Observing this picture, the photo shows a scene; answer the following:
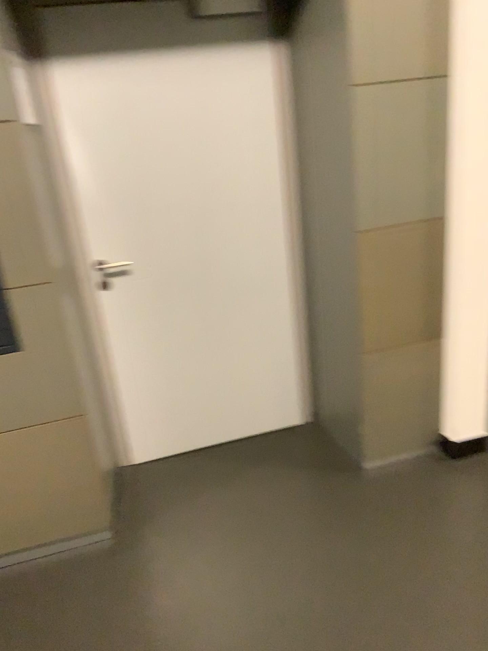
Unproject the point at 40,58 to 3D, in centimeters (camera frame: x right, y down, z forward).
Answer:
(-75, -96, 200)

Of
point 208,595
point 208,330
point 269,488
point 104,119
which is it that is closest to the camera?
point 208,595

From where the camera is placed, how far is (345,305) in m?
2.18

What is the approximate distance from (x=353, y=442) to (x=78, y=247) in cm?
145

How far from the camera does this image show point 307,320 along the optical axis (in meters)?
2.58

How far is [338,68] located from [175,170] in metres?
0.76

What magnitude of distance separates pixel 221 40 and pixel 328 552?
6.60 feet

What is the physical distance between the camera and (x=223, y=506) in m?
2.28

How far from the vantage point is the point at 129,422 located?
2604 mm

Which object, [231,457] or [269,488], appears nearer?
[269,488]

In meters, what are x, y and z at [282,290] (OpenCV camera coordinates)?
(0.19, -0.14, 2.57)

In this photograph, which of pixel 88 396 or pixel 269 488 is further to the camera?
pixel 269 488

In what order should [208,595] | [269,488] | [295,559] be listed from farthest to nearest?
[269,488], [295,559], [208,595]

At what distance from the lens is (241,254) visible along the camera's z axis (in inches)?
97.2

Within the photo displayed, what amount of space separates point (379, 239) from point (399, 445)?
3.04ft

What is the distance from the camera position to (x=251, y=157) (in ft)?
7.62

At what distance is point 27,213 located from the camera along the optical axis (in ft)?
6.70

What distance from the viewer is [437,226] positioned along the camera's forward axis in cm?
205

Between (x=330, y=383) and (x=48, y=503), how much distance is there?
4.24 ft

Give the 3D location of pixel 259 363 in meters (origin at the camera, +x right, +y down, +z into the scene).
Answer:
(0.08, 0.23, 2.68)

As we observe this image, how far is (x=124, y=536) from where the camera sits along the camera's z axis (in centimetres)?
217

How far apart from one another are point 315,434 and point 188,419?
640 millimetres

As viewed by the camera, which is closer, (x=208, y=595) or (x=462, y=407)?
(x=208, y=595)
